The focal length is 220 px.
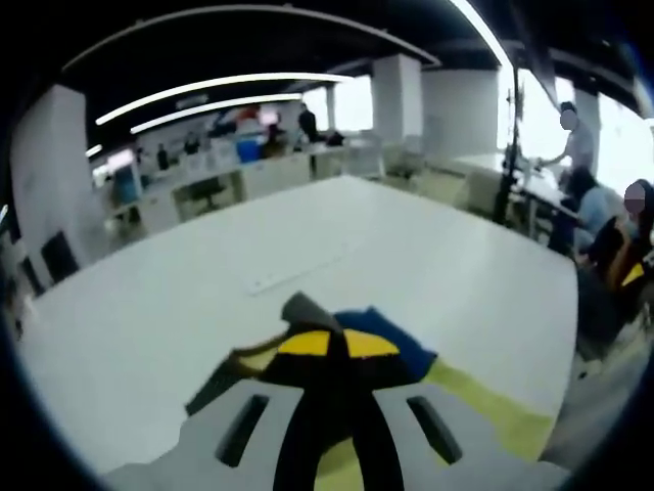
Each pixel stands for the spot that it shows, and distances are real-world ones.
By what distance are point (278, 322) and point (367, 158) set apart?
8.043 feet

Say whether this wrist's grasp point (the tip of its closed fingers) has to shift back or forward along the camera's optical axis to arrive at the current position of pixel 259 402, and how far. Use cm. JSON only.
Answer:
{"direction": "back", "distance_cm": 7.2}

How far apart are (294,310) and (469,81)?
17.655 feet

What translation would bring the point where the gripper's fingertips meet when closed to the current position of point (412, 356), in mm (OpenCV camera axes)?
(111, 114, 135)

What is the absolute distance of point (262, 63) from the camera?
11.501ft

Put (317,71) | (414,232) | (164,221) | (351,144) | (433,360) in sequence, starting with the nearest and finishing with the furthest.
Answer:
(433,360) → (414,232) → (164,221) → (351,144) → (317,71)

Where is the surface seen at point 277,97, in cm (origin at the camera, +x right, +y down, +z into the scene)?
(-174.8, -429.5, 545.2)

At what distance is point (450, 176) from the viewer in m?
4.12

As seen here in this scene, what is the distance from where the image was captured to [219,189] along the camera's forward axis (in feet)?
9.23

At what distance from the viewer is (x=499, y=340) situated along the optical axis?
0.26m

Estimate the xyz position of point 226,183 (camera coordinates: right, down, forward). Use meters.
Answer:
(-1.671, -0.853, 2.983)

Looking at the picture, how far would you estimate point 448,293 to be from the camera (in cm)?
37.6

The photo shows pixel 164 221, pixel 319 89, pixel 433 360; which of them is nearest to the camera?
pixel 433 360

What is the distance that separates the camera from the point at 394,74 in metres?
3.27

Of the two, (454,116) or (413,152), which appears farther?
(454,116)

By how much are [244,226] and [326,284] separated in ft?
1.36

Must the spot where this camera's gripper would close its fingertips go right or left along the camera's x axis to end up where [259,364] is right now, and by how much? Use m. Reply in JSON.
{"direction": "left", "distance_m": 0.109}

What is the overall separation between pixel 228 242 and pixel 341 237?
1.114 ft

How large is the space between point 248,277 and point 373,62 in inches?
196.55

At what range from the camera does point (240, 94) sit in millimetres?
4888

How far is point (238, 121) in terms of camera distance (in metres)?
5.09

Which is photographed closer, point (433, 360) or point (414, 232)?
point (433, 360)

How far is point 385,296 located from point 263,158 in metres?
2.29

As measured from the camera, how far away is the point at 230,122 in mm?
5005

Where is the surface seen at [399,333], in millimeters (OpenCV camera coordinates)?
(97, 143, 297)

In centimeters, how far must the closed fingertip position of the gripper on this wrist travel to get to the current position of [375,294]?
28.8

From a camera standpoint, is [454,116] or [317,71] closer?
[454,116]
